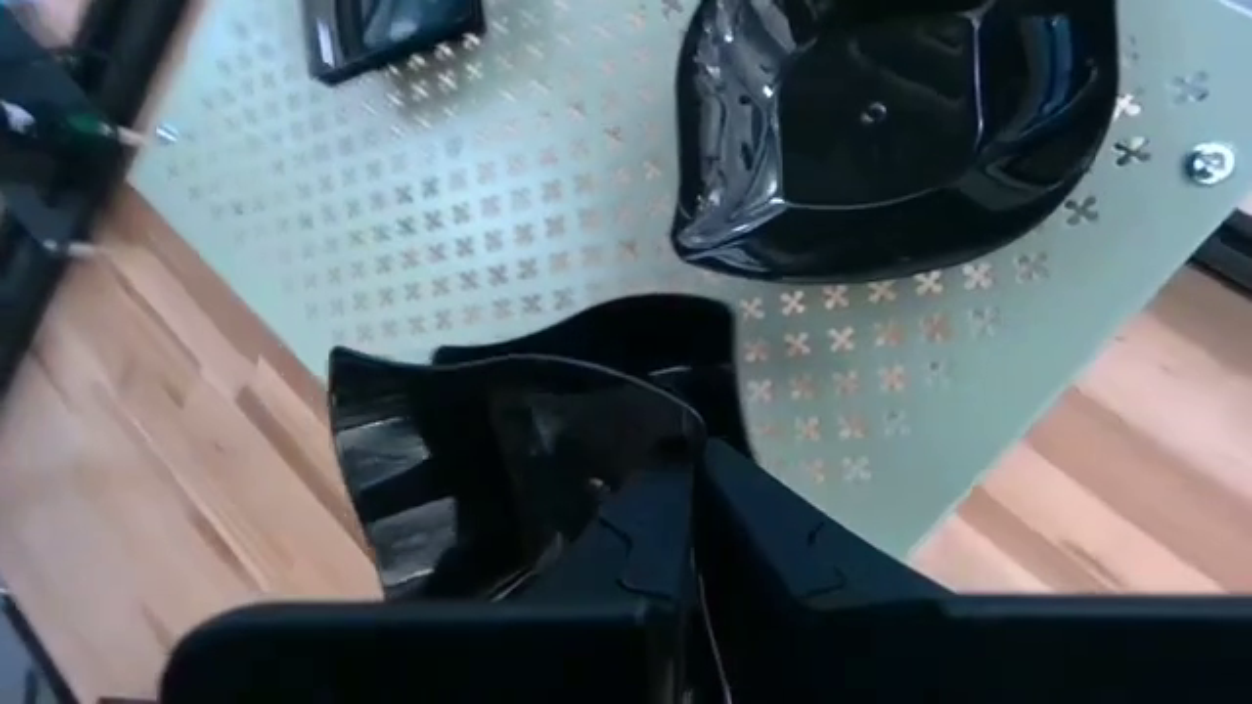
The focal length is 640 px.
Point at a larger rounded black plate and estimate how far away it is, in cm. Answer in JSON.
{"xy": [900, 118], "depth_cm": 14.1}
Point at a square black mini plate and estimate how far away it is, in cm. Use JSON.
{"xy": [392, 30], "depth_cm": 20.4}
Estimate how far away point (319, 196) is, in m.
0.235
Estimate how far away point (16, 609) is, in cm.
55.9
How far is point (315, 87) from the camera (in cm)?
23.5
